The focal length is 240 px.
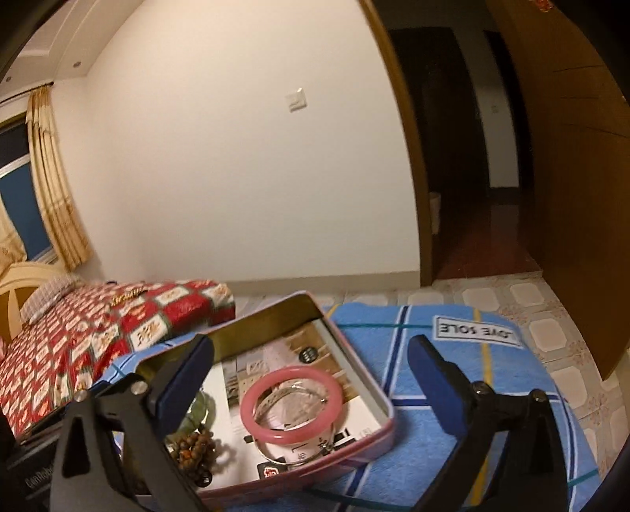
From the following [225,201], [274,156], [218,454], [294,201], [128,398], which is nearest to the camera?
[128,398]

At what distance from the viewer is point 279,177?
3.790ft

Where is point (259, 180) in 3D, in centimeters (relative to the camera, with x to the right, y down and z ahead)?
(-25.5, -46.3, 119.2)

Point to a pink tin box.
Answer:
[370, 387]

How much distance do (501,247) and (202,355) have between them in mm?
1833

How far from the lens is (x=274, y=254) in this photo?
55.41 inches

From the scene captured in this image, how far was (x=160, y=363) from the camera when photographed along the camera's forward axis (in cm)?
20.4

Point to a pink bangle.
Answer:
[293, 405]

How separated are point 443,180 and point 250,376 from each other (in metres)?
2.723

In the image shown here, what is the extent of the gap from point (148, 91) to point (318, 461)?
1950 mm

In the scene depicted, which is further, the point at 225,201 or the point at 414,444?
the point at 225,201

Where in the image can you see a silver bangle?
(310, 452)

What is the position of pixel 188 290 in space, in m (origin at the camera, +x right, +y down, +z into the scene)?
(-0.282, 0.052, 0.517)

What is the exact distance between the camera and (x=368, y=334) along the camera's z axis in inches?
8.38

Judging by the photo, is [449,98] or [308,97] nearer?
[308,97]

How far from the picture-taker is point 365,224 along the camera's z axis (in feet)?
3.786

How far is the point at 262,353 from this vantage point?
22.8 centimetres

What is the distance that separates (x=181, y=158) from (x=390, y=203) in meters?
1.250

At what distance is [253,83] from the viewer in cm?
91.6

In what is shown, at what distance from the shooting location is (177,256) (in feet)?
5.590
